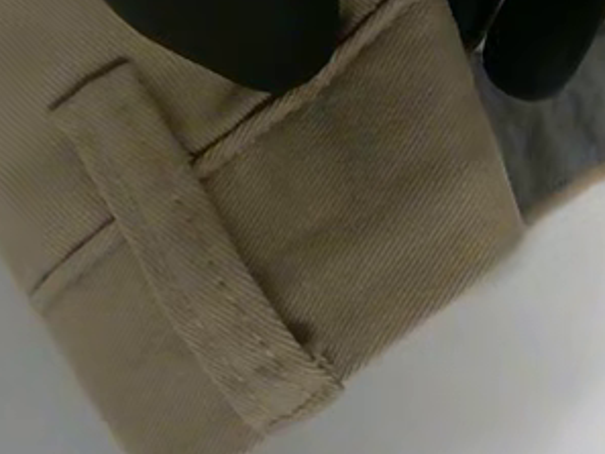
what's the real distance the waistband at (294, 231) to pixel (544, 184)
3.5 inches.
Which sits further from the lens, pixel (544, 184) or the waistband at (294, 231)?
Pixel (544, 184).
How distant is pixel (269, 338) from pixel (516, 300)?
3.0 inches.
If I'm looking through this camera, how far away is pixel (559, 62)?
5.3 inches.
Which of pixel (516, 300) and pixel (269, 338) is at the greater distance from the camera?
Pixel (516, 300).
